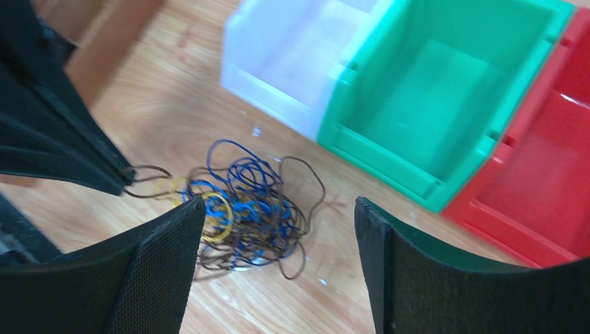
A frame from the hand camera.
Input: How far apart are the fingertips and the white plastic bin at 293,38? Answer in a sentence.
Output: I estimate 25.8 cm.
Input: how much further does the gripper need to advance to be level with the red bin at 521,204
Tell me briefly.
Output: Estimated 6.1 cm.
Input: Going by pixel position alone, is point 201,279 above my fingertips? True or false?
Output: False.
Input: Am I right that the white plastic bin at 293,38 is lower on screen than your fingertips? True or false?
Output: False.
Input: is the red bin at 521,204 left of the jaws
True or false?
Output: false
